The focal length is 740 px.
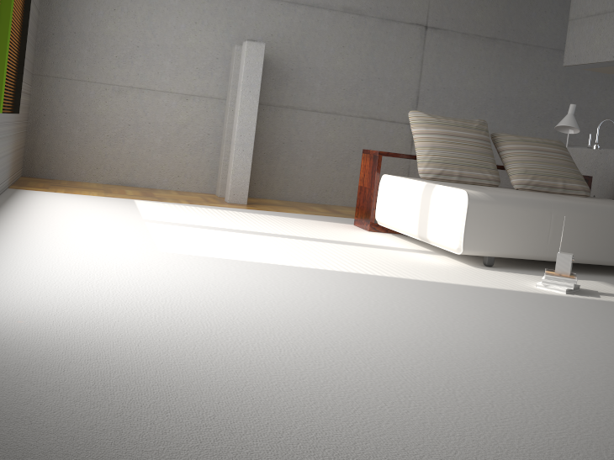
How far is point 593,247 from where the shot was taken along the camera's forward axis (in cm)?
535

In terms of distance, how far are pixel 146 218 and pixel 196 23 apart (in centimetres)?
335

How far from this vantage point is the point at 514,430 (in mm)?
2088

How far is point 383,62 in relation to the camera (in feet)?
29.2

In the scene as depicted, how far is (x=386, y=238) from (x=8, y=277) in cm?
356

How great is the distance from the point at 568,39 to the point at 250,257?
5.81 metres

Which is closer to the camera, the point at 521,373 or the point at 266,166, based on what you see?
the point at 521,373

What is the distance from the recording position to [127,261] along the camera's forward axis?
3.90m

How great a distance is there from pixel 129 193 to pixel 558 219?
418 centimetres

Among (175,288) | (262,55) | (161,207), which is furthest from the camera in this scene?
(262,55)

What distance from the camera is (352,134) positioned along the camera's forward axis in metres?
8.92

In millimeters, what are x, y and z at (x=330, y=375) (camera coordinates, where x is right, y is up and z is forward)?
(74, -456, 2394)

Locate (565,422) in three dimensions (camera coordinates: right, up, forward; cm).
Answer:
(75, -56, 220)

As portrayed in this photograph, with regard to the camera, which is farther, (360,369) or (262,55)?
(262,55)

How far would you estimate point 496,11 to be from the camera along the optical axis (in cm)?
921

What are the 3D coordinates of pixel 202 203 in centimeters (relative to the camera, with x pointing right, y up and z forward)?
(-103, 27, 737)

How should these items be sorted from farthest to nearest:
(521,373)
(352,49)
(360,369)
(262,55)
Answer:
(352,49) > (262,55) > (521,373) > (360,369)

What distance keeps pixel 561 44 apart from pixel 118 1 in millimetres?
5629

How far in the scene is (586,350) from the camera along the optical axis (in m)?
3.11

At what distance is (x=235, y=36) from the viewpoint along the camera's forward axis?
835 cm

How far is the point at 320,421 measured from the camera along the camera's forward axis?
6.55ft

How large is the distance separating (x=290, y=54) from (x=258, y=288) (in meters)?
5.49

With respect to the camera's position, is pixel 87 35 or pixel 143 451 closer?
pixel 143 451
